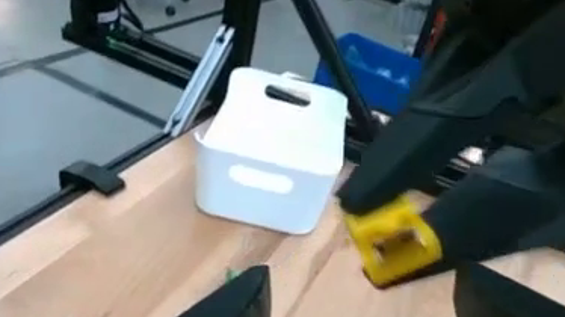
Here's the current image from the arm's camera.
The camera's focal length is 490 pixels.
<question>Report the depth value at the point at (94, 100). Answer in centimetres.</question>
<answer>Roughly 228.5 cm from the viewpoint.</answer>
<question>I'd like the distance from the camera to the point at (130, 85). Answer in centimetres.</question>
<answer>It's about 246.6 cm away.</answer>
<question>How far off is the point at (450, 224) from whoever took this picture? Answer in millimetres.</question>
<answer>The camera is 131 mm from the point at (450, 224).</answer>
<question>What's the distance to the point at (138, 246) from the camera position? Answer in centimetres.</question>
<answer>Close to 42.9 cm.</answer>
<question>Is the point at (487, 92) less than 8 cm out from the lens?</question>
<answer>no</answer>
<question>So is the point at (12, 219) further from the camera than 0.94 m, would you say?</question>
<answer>no</answer>
